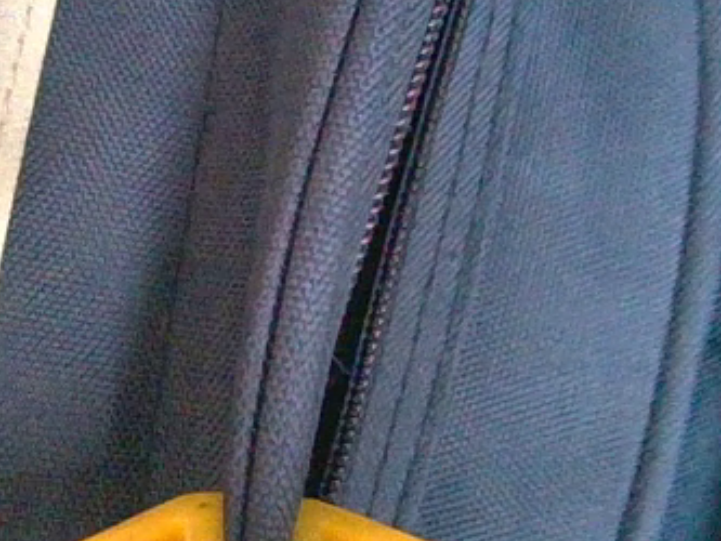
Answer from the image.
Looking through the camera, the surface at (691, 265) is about 0.138 metres away.
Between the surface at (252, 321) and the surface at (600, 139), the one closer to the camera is the surface at (252, 321).
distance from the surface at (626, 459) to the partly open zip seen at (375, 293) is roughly 0.056 metres
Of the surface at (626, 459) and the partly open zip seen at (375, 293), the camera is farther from the surface at (626, 459).
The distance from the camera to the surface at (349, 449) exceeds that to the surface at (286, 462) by 0.020 metres.
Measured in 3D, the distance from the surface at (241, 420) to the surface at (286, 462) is 0.006 metres.
